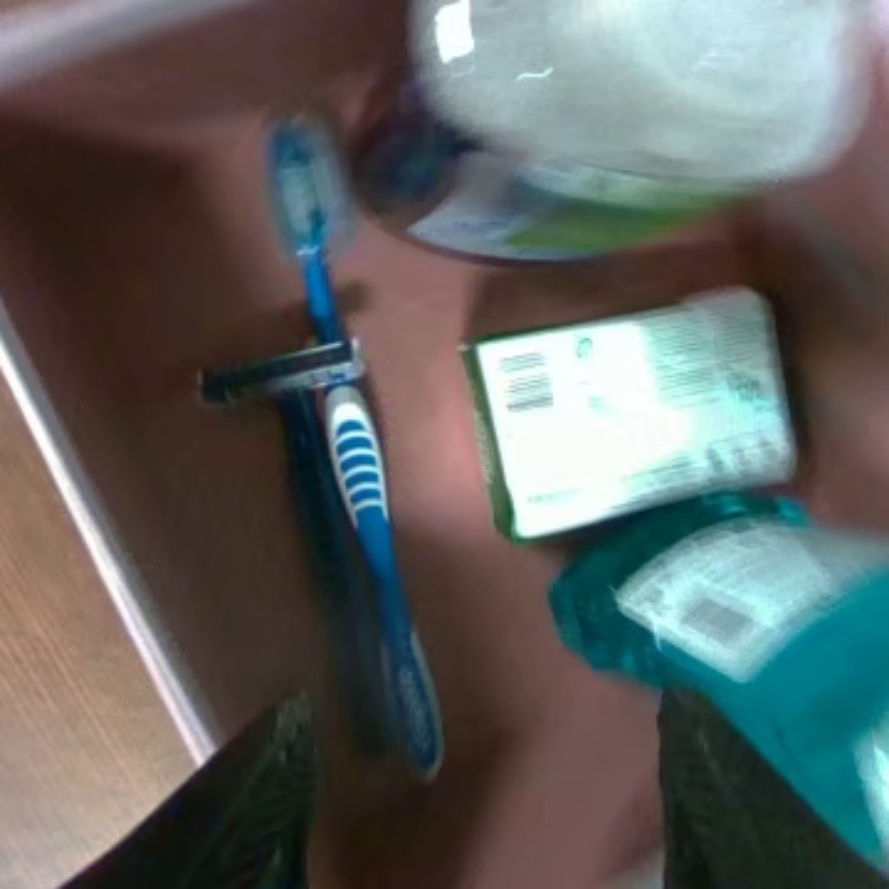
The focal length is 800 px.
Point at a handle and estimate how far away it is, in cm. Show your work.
Pixel: (351, 428)
Endpoints: (340, 386), (429, 776)
Span in pixels = sqrt((429 - 340)**2 + (776 - 386)**2) = 400 px
Actual span ~ 11.8 cm
Depth = focal length * actual span / span in pixels = 800 * 11.8 / 400 = 23.6 cm
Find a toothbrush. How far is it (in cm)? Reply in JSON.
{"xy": [307, 181], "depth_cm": 21.8}
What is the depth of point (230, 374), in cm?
21.6
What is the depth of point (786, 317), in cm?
25.2
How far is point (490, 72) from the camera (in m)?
0.14
